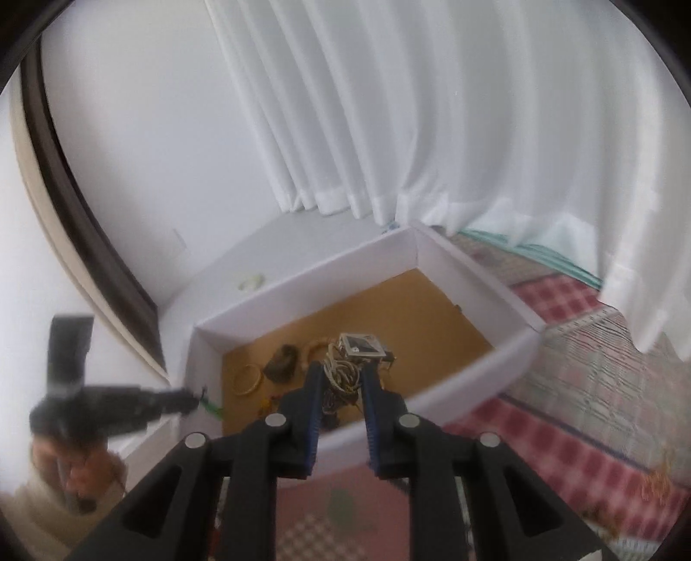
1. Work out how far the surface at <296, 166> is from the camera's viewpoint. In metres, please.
~0.847 metres
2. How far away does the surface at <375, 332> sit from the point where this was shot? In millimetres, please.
~434 millimetres
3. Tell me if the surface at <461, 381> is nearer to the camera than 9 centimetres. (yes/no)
no
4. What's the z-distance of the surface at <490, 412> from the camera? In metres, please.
~0.274 metres
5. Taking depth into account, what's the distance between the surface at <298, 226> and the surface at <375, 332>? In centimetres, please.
~58.3 centimetres
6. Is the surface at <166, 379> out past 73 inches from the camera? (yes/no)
no
